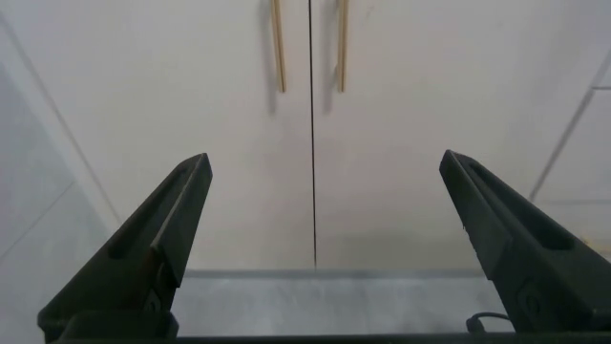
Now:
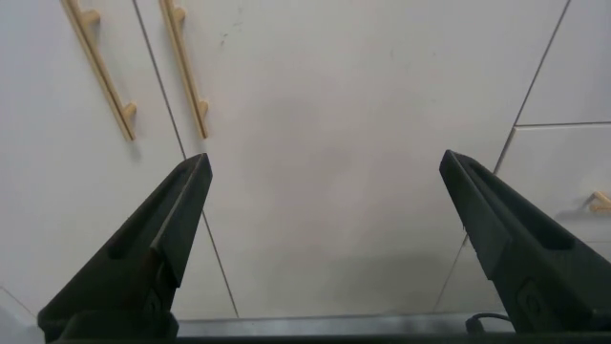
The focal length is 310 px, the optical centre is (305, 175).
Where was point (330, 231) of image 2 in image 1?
[417, 185]
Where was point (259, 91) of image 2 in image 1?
[392, 61]
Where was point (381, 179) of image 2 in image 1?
[469, 137]
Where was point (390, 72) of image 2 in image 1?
[494, 48]
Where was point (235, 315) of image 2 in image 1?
[313, 268]
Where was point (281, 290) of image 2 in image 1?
[360, 242]
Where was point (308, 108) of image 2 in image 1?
[426, 76]
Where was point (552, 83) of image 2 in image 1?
out of view
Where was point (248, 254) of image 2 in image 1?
[343, 205]
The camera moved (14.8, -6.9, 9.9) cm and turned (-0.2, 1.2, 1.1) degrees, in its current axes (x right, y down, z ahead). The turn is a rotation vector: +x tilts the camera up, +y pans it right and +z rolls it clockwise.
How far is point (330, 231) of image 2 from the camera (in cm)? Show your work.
In image 1: (417, 185)
Lens distortion: small
Corrected for the turn = (417, 185) rotated by (0.2, -1.2, -1.1) degrees = (410, 182)
Parallax in x = 410 - 330 = 80 px
Pixels from centre = 410 - 305 = 105 px
Depth = (focal length × move right - pixels from centre × move ahead) / parallax = (310 × 14.8 - 105 × 9.9) / 80 = (4588 - 1039.5) / 80 = 3548.5 / 80 = 44.4 cm
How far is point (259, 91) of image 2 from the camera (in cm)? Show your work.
In image 1: (392, 61)
Lens distortion: small
Corrected for the turn = (392, 61) rotated by (0.2, -1.2, -1.1) degrees = (383, 59)
Parallax in x = 383 - 259 = 124 px
Pixels from centre = 383 - 305 = 78 px
Depth = (focal length × move right - pixels from centre × move ahead) / parallax = (310 × 14.8 - 78 × 9.9) / 124 = (4588 - 772.2) / 124 = 3815.8 / 124 = 30.8 cm
